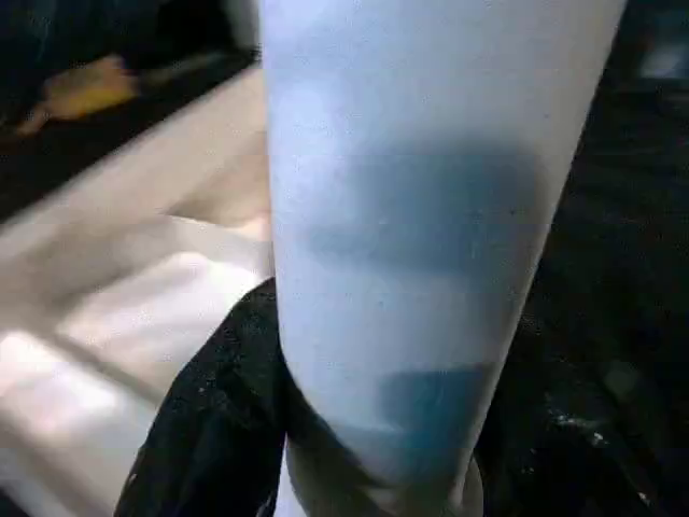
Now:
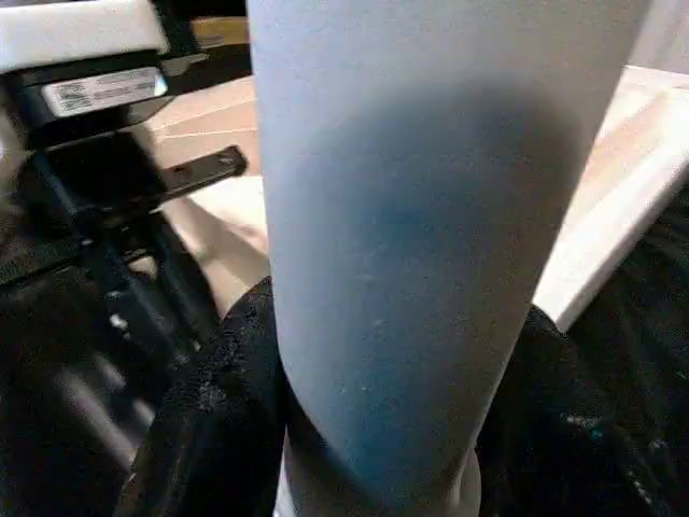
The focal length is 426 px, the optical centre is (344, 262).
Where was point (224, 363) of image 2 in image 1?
on the gripper
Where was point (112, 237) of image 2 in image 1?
out of view
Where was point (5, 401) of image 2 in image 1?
out of view
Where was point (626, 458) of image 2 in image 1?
on the gripper
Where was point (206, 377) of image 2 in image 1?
on the gripper
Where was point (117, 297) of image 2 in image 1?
out of view
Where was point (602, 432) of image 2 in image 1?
on the gripper
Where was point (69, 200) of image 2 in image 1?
out of view
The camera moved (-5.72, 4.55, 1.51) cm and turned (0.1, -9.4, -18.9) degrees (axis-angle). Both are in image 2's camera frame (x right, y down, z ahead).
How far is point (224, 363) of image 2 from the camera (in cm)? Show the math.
Match in image 1: it moves with the camera, so can't triangulate
Estimated depth ≈ 6.7 cm
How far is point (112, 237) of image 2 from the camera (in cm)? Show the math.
Match in image 1: out of view, so can't triangulate
Estimated depth ≈ 19.8 cm
